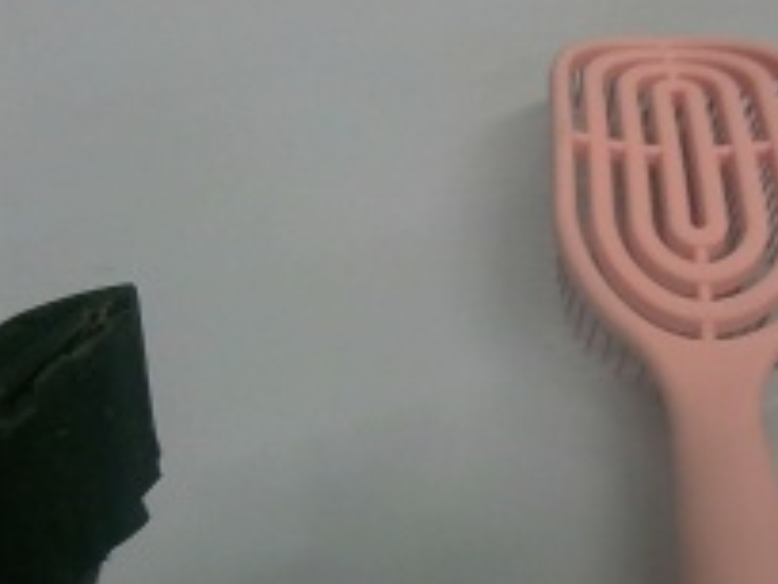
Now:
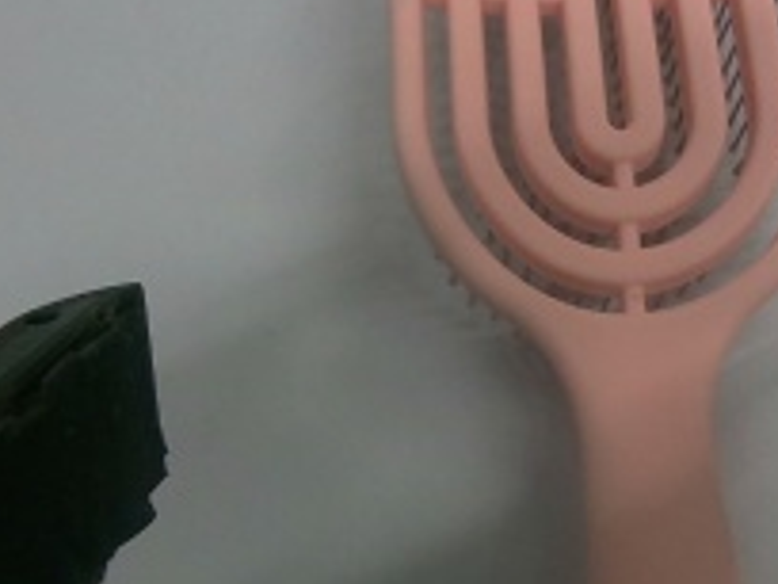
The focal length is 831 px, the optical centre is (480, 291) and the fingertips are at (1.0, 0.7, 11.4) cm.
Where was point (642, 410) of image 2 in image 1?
[716, 406]
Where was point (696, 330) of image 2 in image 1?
[751, 353]
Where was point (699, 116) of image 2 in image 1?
[750, 224]
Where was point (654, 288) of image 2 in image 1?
[722, 326]
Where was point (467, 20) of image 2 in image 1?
[601, 160]
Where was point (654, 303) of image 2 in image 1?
[721, 335]
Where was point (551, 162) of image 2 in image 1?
[654, 244]
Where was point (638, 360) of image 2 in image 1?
[712, 371]
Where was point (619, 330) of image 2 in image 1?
[698, 350]
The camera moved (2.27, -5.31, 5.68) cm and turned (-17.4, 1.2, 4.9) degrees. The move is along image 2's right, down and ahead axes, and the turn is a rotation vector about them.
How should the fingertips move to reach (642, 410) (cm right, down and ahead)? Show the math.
Match in image 1: (716, 406)
Lens distortion: small
Without the rotation = (716, 406) rotated by (17.4, -1.2, -4.9) degrees = (697, 132)
Shift in y = 132 − 410 = -278 px
Pixels from centre = 132 − 291 = -159 px
Depth = (focal length × move down − pixels from centre × move ahead) ÷ shift = (831 × (-5.31) − (-159) × 5.68) ÷ (-278) = (-4412.61 − (-903.12)) ÷ (-278) = -3509.49 ÷ (-278) = 12.6 cm
Right of the camera = (x − centre x) × depth ÷ focal length = (642 − 480) × 12.6 ÷ 831 = 2.5 cm
Down from the camera = (y − centre y) × depth ÷ focal length = (410 − 291) × 12.6 ÷ 831 = 1.8 cm
Offset = (right, down, depth) − fingertips = (2.5, 1.8, 12.6) − (1.0, 0.7, 11.4) = (1.5, 1.1, 1.2) cm
Is that point where the fingertips would close? maybe
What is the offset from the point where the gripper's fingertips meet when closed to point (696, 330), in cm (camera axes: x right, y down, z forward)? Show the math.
Match in image 1: (751, 353)
Lens distortion: small
Without the rotation = (751, 353) rotated by (17.4, -1.2, -4.9) degrees = (732, 74)
Shift in y = 74 − 330 = -256 px
Pixels from centre = 74 − 291 = -217 px
Depth = (focal length × move down − pixels from centre × move ahead) ÷ shift = (831 × (-5.31) − (-217) × 5.68) ÷ (-256) = (-4412.61 − (-1232.56)) ÷ (-256) = -3180.05 ÷ (-256) = 12.4 cm
Right of the camera = (x − centre x) × depth ÷ focal length = (696 − 480) × 12.4 ÷ 831 = 3.2 cm
Down from the camera = (y − centre y) × depth ÷ focal length = (330 − 291) × 12.4 ÷ 831 = 0.6 cm
Offset = (right, down, depth) − fingertips = (3.2, 0.6, 12.4) − (1.0, 0.7, 11.4) = (2.2, -0.1, 1.0) cm
Is that point where the fingertips would close? maybe
